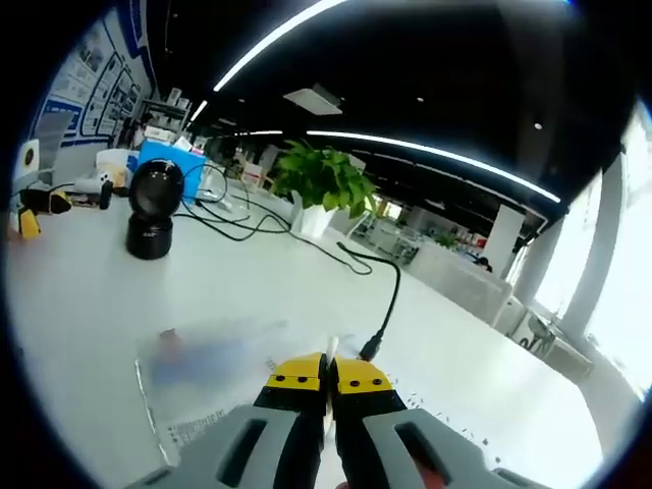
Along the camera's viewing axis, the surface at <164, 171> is 8.1 inches out.
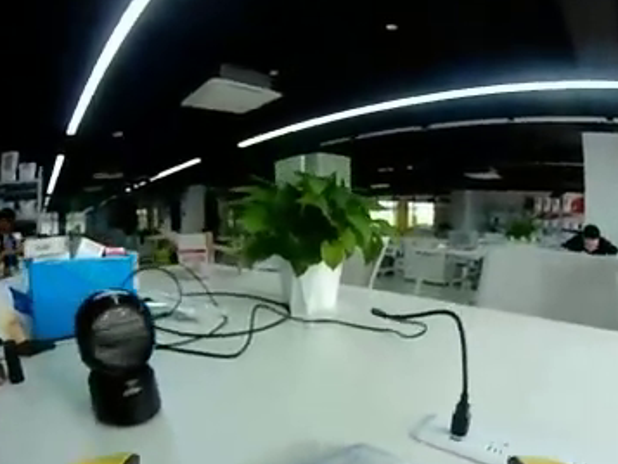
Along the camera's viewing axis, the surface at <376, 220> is 30.9 inches out.
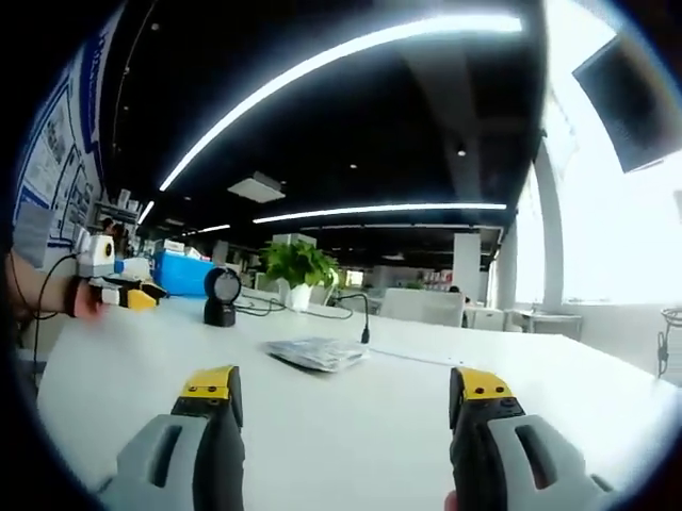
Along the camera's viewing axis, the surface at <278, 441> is 5.2 inches out.
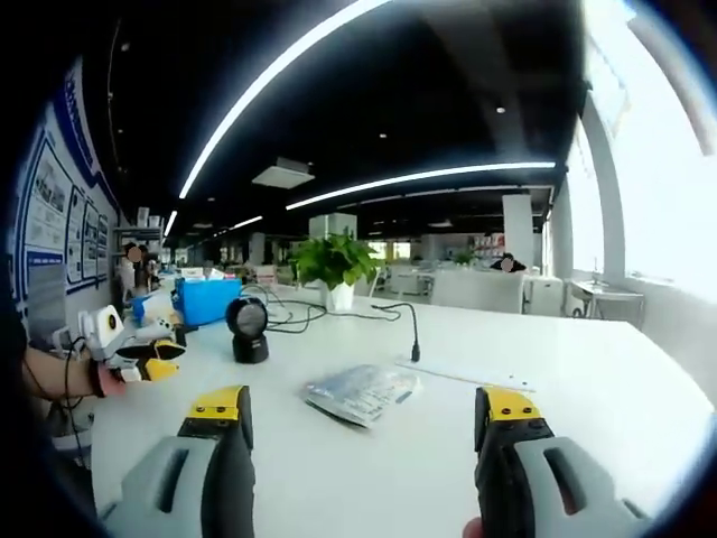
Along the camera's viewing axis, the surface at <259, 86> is 58.1 inches out.
